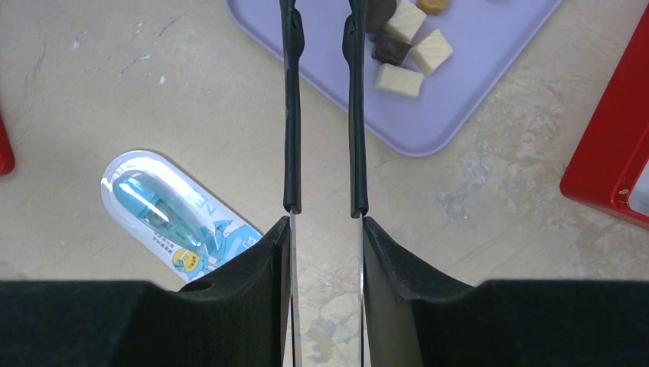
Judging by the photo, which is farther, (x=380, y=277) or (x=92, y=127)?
(x=92, y=127)

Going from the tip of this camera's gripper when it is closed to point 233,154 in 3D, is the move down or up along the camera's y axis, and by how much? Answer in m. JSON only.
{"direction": "up", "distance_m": 0.044}

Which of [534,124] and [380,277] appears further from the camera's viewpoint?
[534,124]

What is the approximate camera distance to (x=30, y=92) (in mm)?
267

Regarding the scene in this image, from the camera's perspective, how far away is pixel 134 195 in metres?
0.27

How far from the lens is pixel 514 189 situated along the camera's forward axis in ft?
0.98

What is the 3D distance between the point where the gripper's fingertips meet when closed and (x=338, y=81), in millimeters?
162

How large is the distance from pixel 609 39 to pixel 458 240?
0.21 meters

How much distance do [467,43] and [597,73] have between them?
121 millimetres

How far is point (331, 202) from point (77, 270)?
0.24 meters

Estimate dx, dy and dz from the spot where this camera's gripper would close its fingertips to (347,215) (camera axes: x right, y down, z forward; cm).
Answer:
(1.6, 0.8, 14.7)

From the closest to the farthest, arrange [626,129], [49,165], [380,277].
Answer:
[380,277], [626,129], [49,165]

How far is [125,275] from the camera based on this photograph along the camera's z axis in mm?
297

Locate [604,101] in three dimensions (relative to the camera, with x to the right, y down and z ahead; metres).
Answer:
(0.238, -0.076, 0.285)

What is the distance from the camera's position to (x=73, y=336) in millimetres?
31

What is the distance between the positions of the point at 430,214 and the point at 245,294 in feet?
0.85

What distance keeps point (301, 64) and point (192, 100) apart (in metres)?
0.10

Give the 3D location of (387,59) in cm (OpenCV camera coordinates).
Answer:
(4.4, -9.9, 25.4)

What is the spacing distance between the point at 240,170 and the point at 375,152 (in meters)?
0.12

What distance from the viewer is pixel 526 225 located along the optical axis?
30.6cm

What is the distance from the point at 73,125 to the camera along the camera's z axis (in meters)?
0.27

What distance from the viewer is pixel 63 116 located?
27.1 cm

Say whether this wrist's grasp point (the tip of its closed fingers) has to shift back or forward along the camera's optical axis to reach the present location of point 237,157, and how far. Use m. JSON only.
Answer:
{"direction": "forward", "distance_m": 0.134}

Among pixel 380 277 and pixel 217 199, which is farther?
pixel 217 199

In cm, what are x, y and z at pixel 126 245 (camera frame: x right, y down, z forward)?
(-18.1, 5.0, 29.2)

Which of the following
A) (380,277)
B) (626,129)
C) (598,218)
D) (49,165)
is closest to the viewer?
(380,277)

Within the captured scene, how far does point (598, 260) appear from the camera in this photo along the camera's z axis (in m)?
0.32
